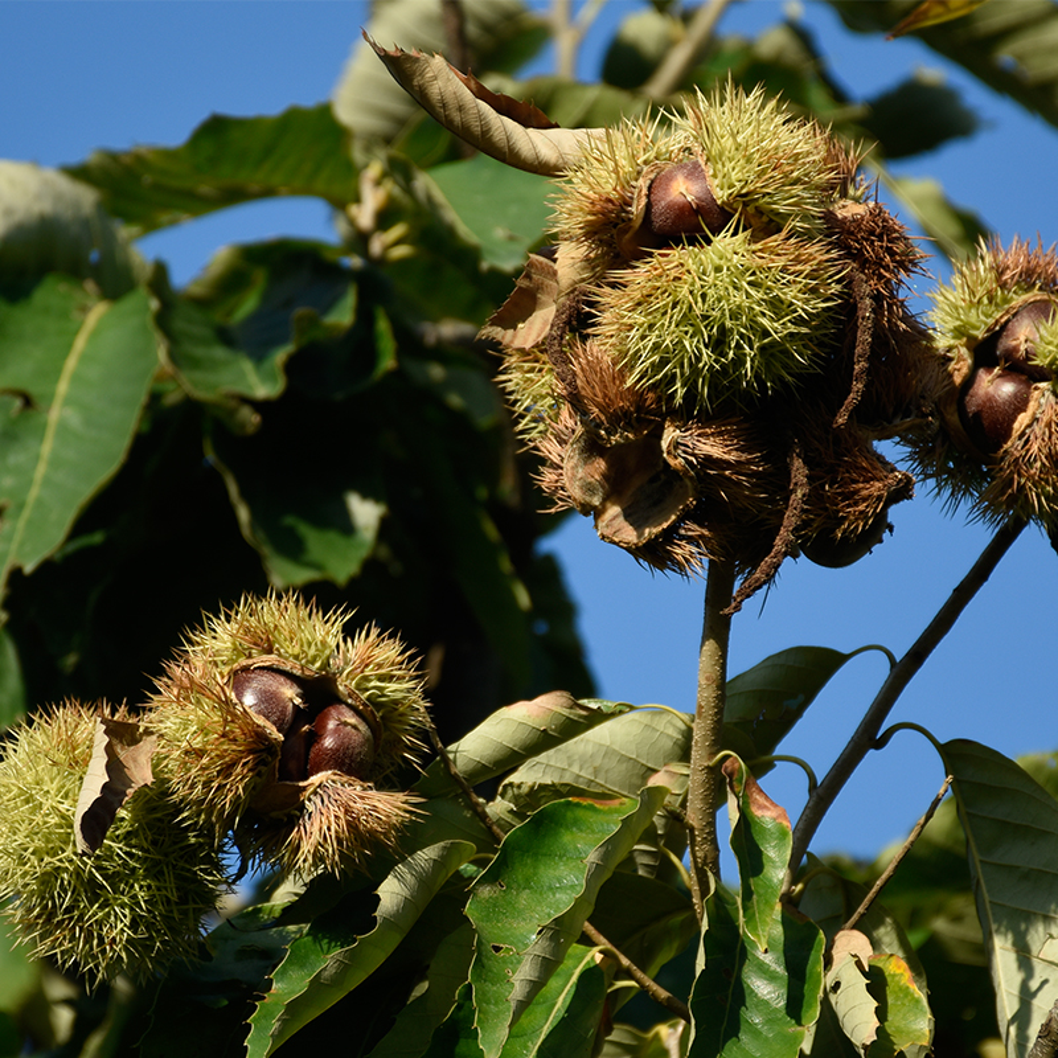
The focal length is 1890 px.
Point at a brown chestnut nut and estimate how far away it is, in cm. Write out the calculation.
Pixel: (684, 203)
Edges: (652, 180), (722, 230)
Span in pixels = √((722 - 652)² + (230 - 180)²) = 86 px
Physical span ≈ 2.1 cm
Distance = focal length × physical span / span in pixels = 1890 × 2.1 / 86 = 46.2 cm
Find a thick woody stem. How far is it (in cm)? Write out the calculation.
Pixel: (708, 733)
Edges: (700, 921), (718, 561)
Span in pixels = √((718 - 700)² + (921 - 561)²) = 360 px
Physical span ≈ 9.2 cm
Distance = focal length × physical span / span in pixels = 1890 × 9.2 / 360 = 48.3 cm
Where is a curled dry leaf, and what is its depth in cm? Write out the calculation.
Pixel: (486, 115)
Edges: (364, 36), (578, 160)
Span in pixels = √((578 - 364)² + (160 - 36)²) = 247 px
Physical span ≈ 6.3 cm
Distance = focal length × physical span / span in pixels = 1890 × 6.3 / 247 = 48.2 cm
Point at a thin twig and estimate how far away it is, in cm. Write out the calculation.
Pixel: (894, 692)
Edges: (783, 888), (1013, 517)
Span in pixels = √((1013 - 783)² + (888 - 517)²) = 437 px
Physical span ≈ 11.9 cm
Distance = focal length × physical span / span in pixels = 1890 × 11.9 / 437 = 51.5 cm
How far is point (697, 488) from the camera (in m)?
0.455
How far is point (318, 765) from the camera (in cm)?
48.3
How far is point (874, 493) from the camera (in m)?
0.454
